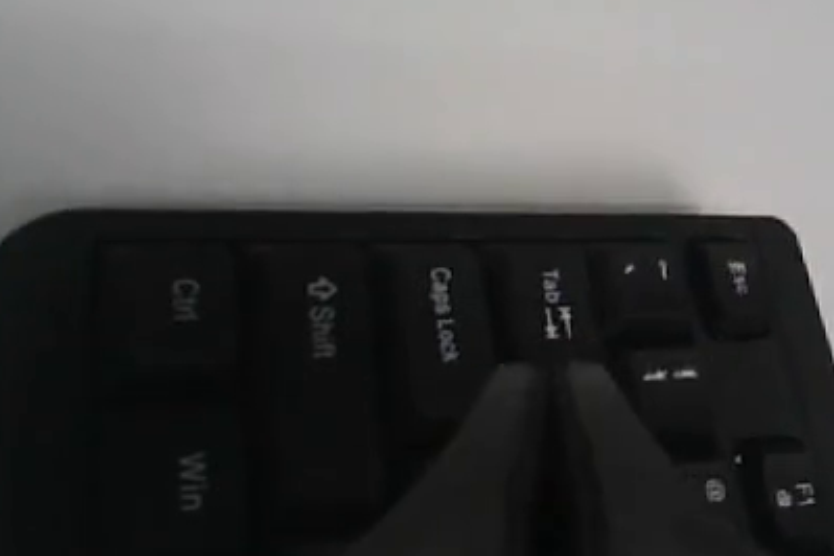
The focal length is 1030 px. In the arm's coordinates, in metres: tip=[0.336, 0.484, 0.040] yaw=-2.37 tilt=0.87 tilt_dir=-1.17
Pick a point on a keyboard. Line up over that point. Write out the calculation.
Keyboard: at (195, 398)
Spot straight below the gripper: (411, 541)
Offset right in the image ≈ -0.038 m
Offset up in the image ≈ 0.014 m
Image right, in the arm's axes = (cos(yaw), sin(yaw)) = (cos(-2.37), sin(-2.37)) = (-0.717, -0.697)
Image up, in the arm's axes = (-sin(yaw), cos(yaw)) = (0.697, -0.717)
Move = offset right × image right + offset up × image up = -0.038 × (-0.717, -0.697) + 0.014 × (0.697, -0.717) = (0.037, 0.016) m
New position = tip + move = (0.336, 0.484) + (0.037, 0.016) = (0.373, 0.500) m
Distance to move = √(0.037² + 0.016²) = 0.040 m
Already lined up (within 0.02 m)? 0.040 ≥ 0.02, so no
